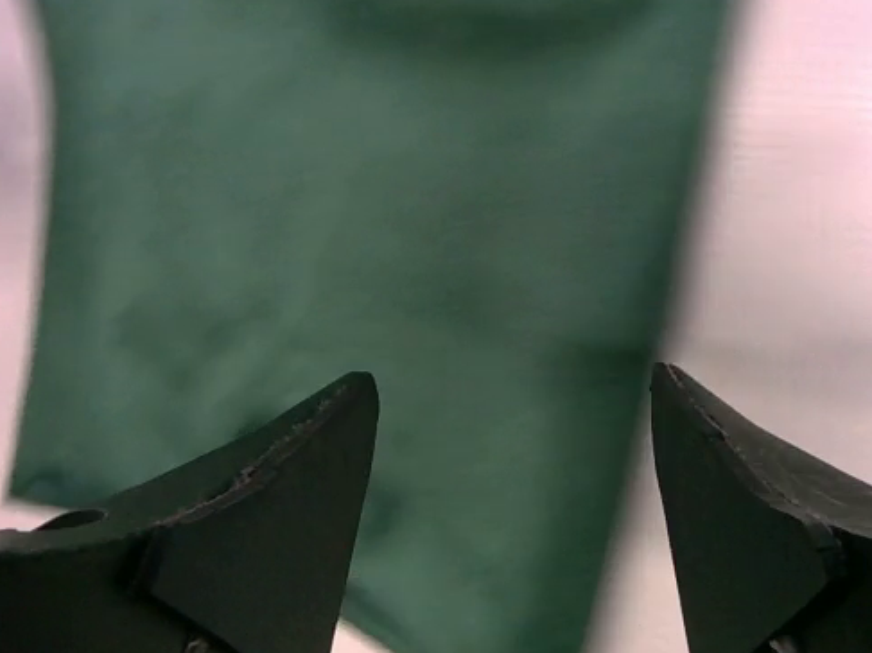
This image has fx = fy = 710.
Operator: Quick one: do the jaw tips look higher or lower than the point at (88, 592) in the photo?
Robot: In the photo, the jaw tips appear higher than the point at (88, 592).
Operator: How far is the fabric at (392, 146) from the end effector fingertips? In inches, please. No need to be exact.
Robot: Looks like 4 in.
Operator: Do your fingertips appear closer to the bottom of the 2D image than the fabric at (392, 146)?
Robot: Yes.
